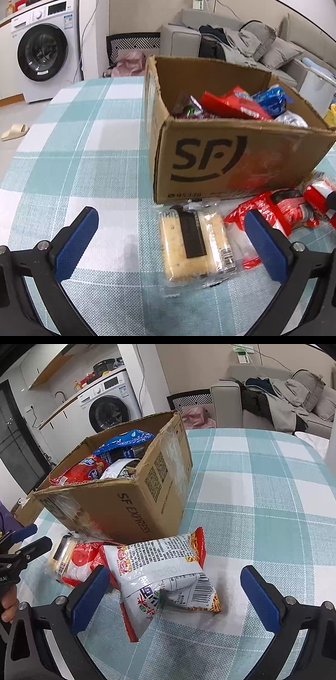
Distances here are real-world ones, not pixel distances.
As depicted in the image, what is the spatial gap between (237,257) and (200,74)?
30.6cm

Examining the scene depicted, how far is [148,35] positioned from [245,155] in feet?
8.07

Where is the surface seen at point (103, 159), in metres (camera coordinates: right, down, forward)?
(-0.111, -0.014, 0.286)

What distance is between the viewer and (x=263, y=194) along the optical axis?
0.761ft

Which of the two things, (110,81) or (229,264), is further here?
(110,81)

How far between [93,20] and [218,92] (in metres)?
1.81

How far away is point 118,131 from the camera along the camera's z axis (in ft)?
1.11

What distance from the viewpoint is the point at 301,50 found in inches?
52.94

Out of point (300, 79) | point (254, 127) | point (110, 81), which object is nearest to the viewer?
point (254, 127)

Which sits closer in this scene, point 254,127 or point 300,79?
point 254,127

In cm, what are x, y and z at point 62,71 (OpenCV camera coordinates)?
(-119.1, -106.1, 146.8)

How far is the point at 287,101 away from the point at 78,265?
0.36 metres

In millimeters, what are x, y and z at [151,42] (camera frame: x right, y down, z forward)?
(-228, -1703, 1935)

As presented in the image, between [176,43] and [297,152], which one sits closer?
[297,152]

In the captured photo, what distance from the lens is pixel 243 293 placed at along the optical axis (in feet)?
0.53

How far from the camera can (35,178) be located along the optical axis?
0.24 metres

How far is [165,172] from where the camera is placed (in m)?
0.18

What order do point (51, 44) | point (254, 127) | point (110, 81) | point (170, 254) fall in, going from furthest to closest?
point (51, 44)
point (110, 81)
point (170, 254)
point (254, 127)

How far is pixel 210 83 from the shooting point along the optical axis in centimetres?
30.4

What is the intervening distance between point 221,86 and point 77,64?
186.3 cm

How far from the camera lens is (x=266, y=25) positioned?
4.147 ft

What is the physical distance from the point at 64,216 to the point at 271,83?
45.9 centimetres

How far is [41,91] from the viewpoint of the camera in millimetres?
1556
